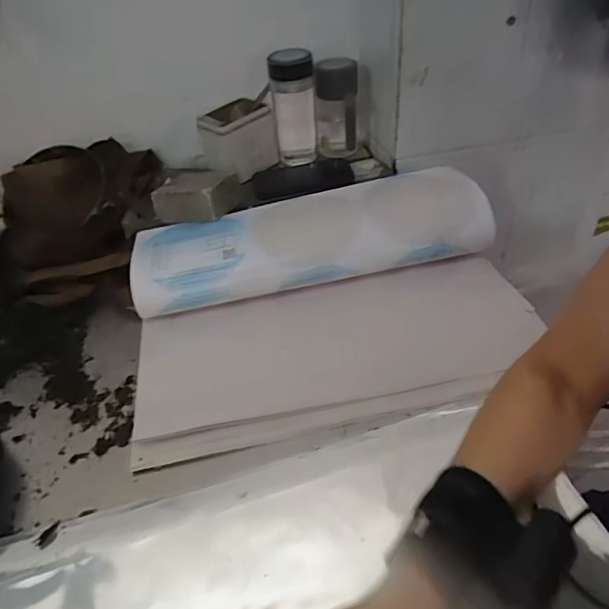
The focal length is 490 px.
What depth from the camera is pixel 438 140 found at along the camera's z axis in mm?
819

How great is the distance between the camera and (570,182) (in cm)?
92.8

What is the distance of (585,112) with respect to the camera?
2.788ft

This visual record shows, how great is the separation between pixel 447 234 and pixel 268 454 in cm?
38.4

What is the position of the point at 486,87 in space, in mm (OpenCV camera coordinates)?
(290, -344, 777)

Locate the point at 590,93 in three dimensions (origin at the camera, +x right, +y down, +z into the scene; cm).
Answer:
(48.5, -35.8, 82.9)

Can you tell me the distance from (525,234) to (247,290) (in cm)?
62.4

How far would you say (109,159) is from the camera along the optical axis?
0.806 m

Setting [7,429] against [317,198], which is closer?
[7,429]

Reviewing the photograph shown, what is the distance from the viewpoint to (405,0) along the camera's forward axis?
668mm

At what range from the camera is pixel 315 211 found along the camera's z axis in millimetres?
722

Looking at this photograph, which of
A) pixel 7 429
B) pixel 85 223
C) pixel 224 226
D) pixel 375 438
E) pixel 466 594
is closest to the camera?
pixel 466 594

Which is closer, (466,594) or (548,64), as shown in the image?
(466,594)

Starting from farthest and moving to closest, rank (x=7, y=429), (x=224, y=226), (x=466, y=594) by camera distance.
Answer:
1. (x=224, y=226)
2. (x=7, y=429)
3. (x=466, y=594)

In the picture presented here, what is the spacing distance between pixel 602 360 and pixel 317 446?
10.94 inches

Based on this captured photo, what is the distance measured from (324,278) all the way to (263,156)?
0.363 meters

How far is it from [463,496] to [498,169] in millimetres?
702

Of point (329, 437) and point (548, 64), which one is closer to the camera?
point (329, 437)

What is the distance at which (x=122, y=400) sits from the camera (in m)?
0.571

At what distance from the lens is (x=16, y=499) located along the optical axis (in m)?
0.483

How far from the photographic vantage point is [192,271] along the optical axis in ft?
2.119

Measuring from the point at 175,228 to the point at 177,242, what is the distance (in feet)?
0.129

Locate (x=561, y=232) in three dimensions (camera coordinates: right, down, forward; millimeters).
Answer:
(522, -146, 991)
